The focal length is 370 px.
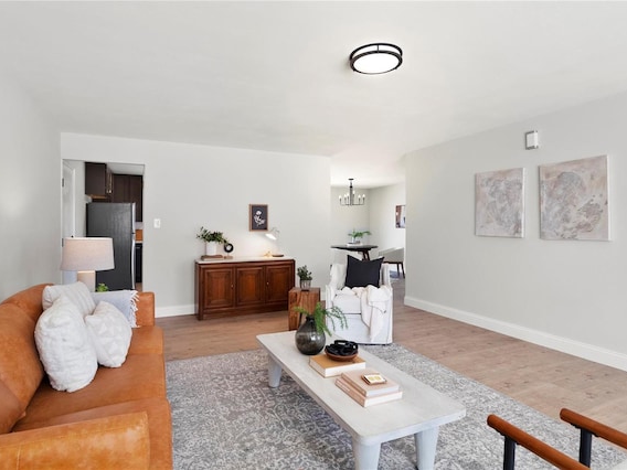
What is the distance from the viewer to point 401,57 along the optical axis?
2.36m

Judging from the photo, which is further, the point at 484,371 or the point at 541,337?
the point at 541,337

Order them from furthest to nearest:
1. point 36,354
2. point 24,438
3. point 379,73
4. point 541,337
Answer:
point 541,337 → point 379,73 → point 36,354 → point 24,438

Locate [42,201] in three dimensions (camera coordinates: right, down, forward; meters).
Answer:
(-2.57, -0.32, 3.54)

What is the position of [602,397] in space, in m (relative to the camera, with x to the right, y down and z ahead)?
(2.07, 1.17, 2.64)

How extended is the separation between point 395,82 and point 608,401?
2775mm

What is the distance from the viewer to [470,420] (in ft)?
7.51

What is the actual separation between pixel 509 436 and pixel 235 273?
4.14 m

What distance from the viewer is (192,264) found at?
17.1 feet

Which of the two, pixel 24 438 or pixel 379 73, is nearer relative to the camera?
pixel 24 438

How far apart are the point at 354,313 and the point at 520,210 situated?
84.2 inches

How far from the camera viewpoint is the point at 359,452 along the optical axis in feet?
5.25

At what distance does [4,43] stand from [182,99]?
126 cm

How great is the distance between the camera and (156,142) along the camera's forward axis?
494 centimetres

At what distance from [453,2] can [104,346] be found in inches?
101

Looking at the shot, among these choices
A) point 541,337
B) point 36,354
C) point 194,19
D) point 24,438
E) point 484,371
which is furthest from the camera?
point 541,337

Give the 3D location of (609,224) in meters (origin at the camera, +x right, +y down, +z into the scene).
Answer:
(2.61, -0.09, 3.24)

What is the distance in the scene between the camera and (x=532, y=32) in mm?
2182

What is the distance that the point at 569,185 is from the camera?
11.6 ft

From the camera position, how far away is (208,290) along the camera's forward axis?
4.82 meters

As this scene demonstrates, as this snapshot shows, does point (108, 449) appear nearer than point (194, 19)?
Yes

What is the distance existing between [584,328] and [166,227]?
4.89 m

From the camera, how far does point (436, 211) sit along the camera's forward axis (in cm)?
520
